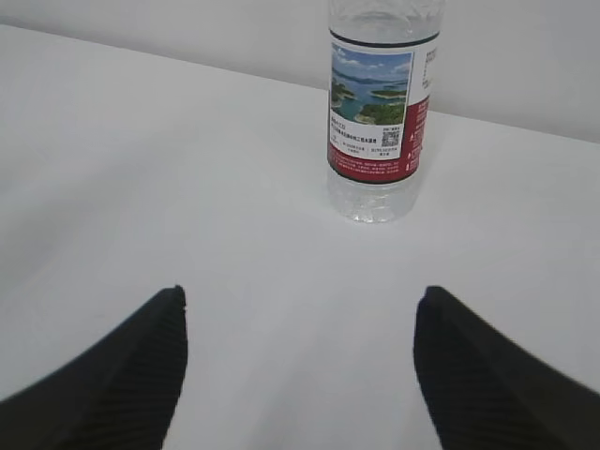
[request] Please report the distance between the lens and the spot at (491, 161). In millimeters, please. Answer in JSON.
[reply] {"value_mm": 375}
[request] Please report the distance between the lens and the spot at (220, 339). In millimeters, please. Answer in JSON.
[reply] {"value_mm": 248}
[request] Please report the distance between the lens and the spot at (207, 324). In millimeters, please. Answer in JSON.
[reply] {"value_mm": 256}
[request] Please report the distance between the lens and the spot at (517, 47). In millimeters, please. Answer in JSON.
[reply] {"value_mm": 398}
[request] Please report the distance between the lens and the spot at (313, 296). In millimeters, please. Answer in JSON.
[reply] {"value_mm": 270}
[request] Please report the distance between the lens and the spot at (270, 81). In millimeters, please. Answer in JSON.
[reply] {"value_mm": 508}
